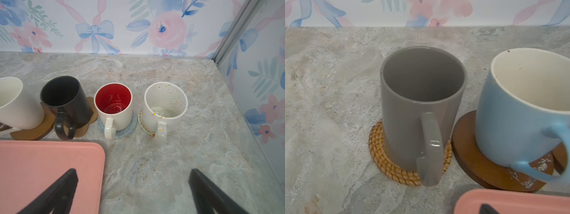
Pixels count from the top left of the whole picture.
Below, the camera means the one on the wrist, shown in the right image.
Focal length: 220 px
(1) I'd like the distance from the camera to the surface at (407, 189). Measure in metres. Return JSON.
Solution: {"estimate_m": 0.269}
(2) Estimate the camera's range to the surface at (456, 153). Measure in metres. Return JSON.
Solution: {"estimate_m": 0.302}
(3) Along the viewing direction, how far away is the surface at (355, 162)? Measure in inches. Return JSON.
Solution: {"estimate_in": 10.9}
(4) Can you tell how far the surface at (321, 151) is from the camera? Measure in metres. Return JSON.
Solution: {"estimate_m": 0.278}
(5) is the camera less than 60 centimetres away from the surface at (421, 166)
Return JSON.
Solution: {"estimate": true}
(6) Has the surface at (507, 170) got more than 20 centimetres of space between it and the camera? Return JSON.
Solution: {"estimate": true}
